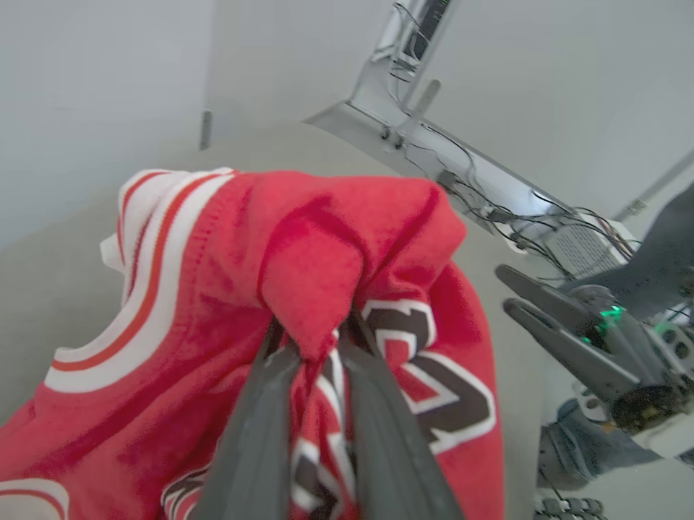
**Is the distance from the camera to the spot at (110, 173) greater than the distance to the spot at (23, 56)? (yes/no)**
yes

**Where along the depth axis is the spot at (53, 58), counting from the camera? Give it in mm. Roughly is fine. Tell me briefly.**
Close to 279 mm.

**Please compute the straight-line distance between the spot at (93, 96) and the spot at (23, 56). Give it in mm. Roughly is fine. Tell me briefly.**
~72 mm

